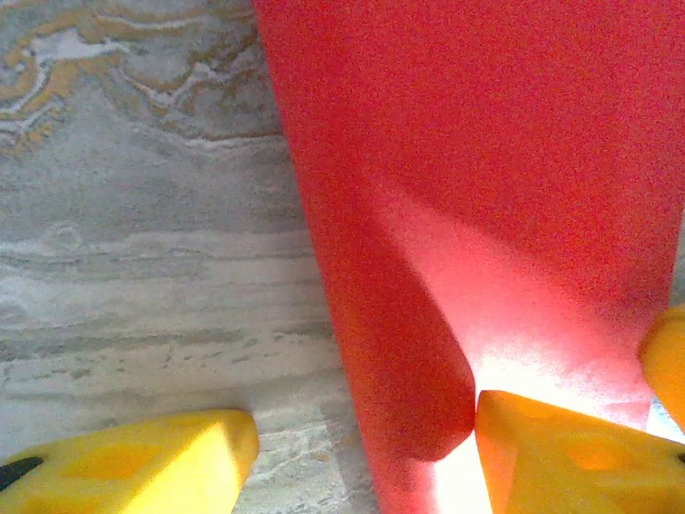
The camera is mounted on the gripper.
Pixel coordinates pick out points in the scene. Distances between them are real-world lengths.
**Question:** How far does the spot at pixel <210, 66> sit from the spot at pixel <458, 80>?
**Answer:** The spot at pixel <458, 80> and the spot at pixel <210, 66> sit about 4.0 centimeters from each other.

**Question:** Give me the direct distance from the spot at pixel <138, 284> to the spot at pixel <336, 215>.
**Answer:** The straight-line distance between the spot at pixel <138, 284> and the spot at pixel <336, 215> is 3.6 centimeters.

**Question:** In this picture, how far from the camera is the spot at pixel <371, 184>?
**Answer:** Judging by eye, the spot at pixel <371, 184> is 7.3 centimeters from the camera.

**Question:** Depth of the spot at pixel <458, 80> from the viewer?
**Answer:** The estimated depth of the spot at pixel <458, 80> from the camera is 7.0 centimeters.

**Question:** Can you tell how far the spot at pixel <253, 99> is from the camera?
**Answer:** The spot at pixel <253, 99> is at a depth of 6.5 centimeters.

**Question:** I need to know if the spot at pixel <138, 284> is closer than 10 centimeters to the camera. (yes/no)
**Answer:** Yes.

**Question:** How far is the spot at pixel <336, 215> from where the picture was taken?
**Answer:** Along the camera's viewing axis, the spot at pixel <336, 215> is 7.4 centimeters out.

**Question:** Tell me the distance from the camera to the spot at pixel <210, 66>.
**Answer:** From the viewpoint of this photo, the spot at pixel <210, 66> is 6.1 centimeters away.

